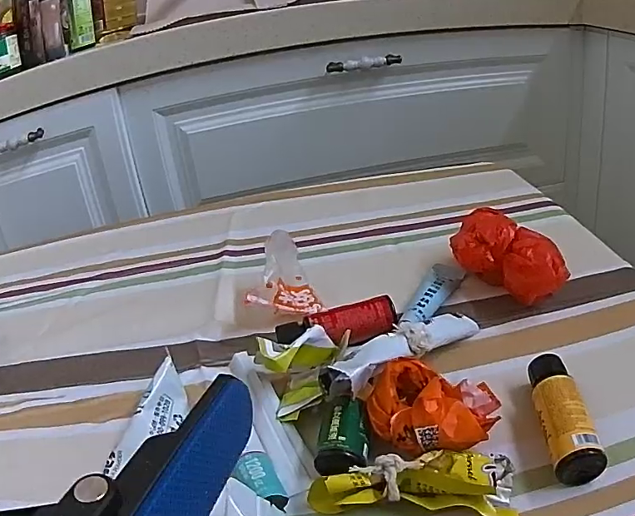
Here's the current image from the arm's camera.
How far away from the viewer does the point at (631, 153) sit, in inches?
28.8 inches
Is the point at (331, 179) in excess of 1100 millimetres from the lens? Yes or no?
no
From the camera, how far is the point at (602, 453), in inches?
7.0 inches
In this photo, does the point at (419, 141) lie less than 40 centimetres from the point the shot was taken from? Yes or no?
no
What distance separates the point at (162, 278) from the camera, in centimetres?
41.9 centimetres
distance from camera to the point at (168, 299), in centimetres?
38.8 centimetres
